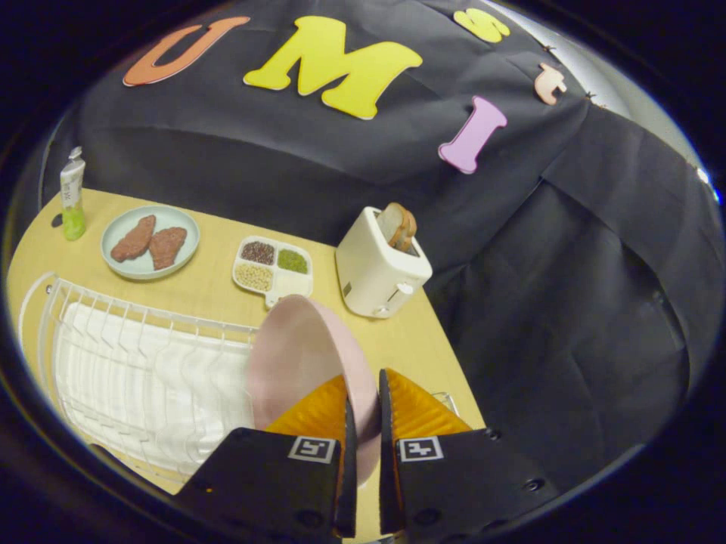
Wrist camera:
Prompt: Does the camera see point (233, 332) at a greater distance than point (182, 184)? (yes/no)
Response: no

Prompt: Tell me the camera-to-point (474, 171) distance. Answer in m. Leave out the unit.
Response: 0.654

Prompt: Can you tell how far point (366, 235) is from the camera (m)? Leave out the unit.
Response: 0.480

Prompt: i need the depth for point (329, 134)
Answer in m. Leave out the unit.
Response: 0.481

